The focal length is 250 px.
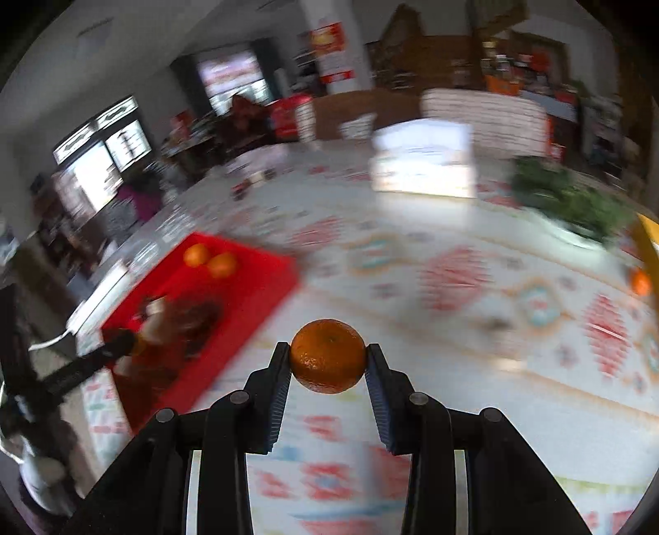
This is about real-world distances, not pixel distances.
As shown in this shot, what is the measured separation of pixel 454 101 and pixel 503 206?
21.90 inches

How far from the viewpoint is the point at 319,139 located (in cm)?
87.1

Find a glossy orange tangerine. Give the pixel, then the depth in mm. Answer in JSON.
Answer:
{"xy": [328, 356], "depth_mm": 104}

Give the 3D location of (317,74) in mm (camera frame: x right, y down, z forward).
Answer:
(-91, -2303, 2071)

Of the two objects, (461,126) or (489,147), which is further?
(489,147)

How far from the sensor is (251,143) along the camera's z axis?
2.918 m

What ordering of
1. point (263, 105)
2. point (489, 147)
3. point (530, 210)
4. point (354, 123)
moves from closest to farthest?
point (530, 210)
point (489, 147)
point (354, 123)
point (263, 105)

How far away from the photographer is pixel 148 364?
0.239 meters

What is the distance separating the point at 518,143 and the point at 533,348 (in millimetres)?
743

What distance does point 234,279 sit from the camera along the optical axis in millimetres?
303

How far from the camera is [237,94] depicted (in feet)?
8.879

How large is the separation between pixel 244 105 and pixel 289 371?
152.14 inches

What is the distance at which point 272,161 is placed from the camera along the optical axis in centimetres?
65.6

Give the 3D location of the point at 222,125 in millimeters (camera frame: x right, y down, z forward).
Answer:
(-1458, -2241, 2834)

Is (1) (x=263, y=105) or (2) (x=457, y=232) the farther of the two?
(1) (x=263, y=105)

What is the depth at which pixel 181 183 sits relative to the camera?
103.9 cm

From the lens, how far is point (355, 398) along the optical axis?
6.79 inches

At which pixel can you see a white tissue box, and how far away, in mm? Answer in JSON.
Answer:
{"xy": [421, 163], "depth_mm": 300}

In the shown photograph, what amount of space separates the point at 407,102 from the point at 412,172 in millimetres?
581
